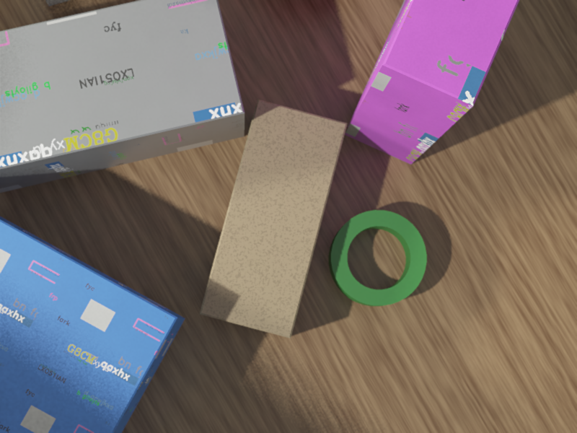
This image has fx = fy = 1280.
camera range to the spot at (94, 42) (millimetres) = 588
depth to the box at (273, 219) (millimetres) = 617
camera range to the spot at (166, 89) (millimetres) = 587
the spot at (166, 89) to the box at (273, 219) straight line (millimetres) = 83
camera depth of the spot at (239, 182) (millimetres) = 618
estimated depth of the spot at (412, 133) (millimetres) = 585
